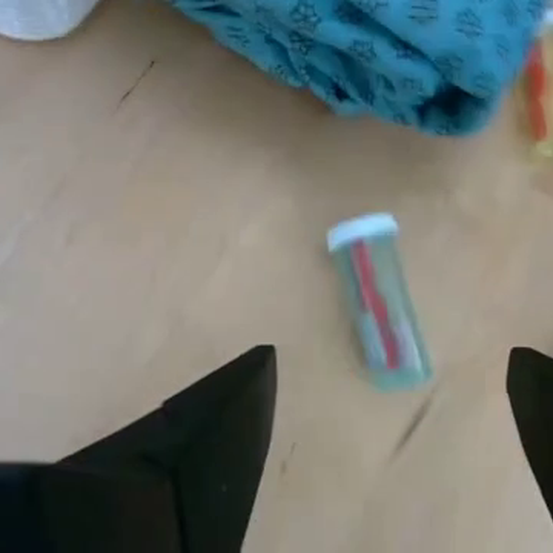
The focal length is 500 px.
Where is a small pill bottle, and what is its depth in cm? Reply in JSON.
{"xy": [363, 235], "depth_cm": 20.0}
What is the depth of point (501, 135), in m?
0.262
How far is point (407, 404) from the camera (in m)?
0.215
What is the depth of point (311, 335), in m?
0.208
